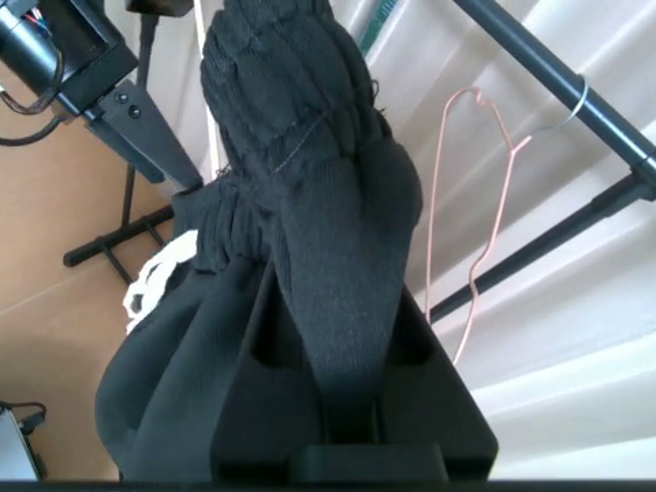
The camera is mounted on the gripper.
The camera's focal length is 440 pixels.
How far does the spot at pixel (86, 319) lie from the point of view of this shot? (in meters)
Approx. 1.223 meters
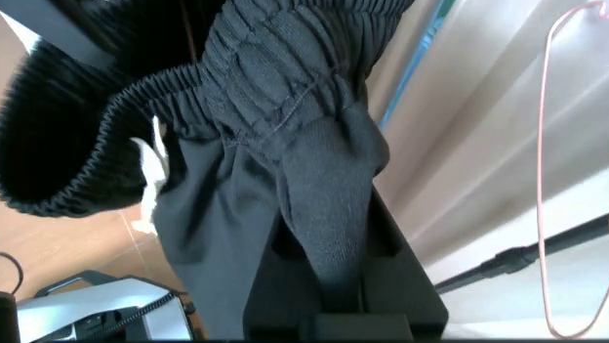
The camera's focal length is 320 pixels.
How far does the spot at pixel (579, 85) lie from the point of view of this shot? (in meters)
Approx. 0.490 meters
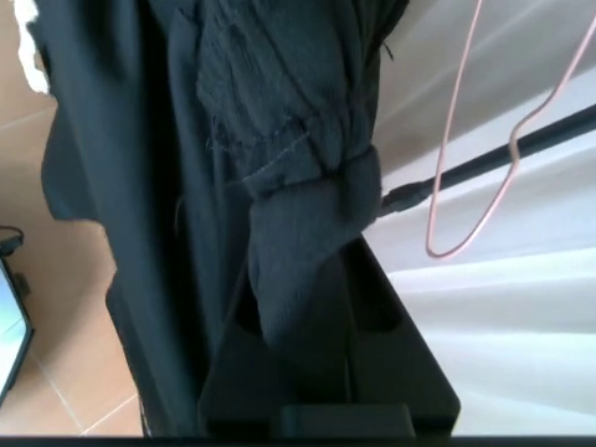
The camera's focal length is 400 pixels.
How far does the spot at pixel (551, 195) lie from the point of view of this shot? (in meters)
Approx. 0.650 meters
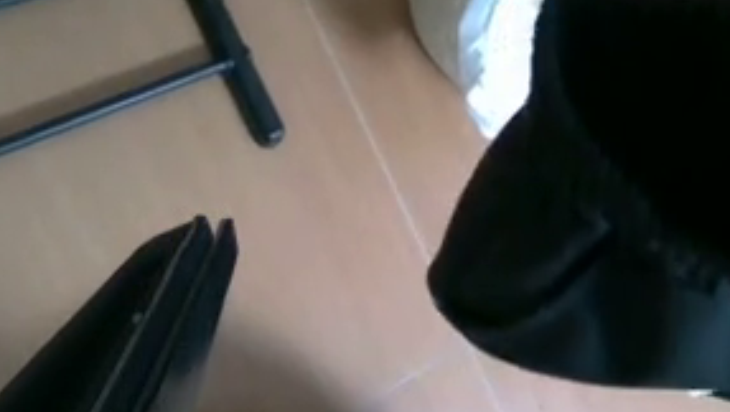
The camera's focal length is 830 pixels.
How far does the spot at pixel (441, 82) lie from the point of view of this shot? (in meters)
Approx. 1.311 meters
